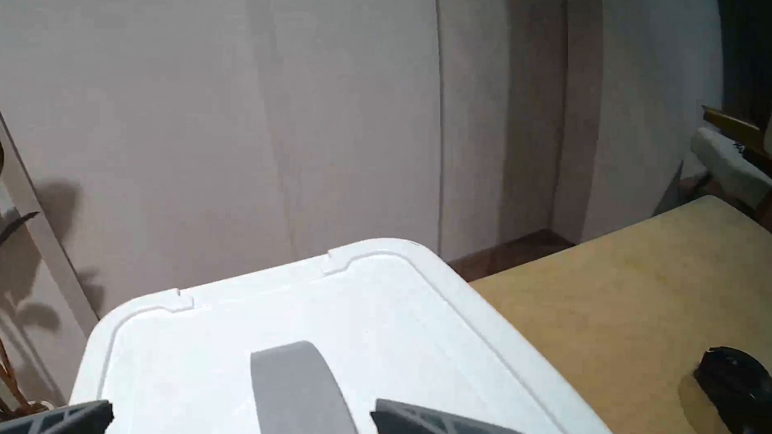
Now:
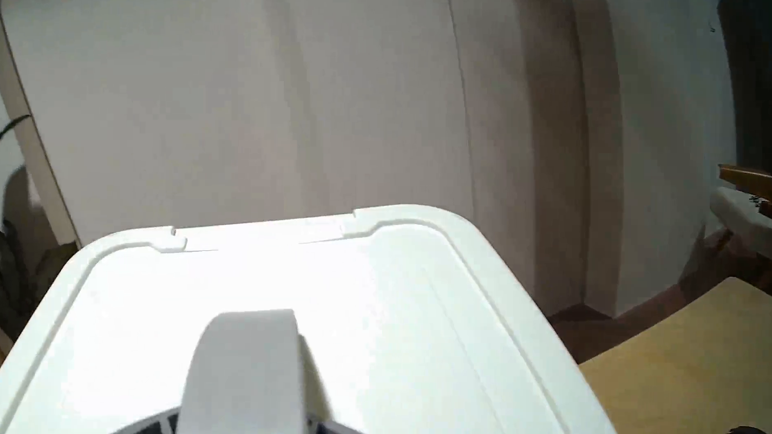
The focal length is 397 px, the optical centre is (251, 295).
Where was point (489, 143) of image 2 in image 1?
[463, 49]
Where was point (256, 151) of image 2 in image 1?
[206, 42]
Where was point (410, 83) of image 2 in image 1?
out of view
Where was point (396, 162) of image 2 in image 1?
[359, 58]
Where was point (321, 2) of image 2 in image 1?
out of view
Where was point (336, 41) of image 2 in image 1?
out of view
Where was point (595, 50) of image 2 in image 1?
out of view
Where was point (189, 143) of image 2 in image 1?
[130, 31]
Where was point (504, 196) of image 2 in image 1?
[475, 109]
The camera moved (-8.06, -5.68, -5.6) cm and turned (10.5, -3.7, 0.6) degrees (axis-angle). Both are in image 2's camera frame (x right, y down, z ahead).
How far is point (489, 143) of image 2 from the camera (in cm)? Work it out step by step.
Same point in image 1: (463, 49)
Lens distortion: too large to triangulate
Estimated depth ≈ 144.1 cm
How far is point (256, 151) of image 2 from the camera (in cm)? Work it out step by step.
Same point in image 1: (206, 42)
Lens distortion: too large to triangulate
Estimated depth ≈ 129.8 cm
